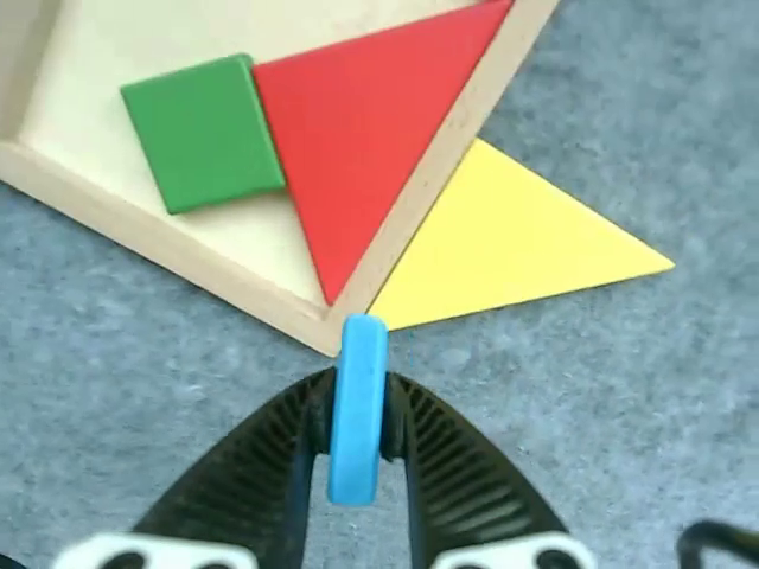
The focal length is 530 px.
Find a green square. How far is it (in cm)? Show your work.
Pixel: (204, 132)
Edges: (145, 152), (264, 120)
Size in the image = sqrt((264 - 145)^2 + (152 - 120)^2) = 123 px
Physical size: about 3.4 cm
Distance = focal length * physical size / size in the image = 530 * 3.4 / 123 = 14.7 cm
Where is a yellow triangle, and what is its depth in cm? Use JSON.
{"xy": [498, 237], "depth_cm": 15.1}
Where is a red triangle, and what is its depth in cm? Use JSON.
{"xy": [357, 142], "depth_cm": 14.3}
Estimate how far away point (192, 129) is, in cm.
14.1
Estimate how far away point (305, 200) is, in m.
0.148
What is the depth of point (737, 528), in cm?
18.9
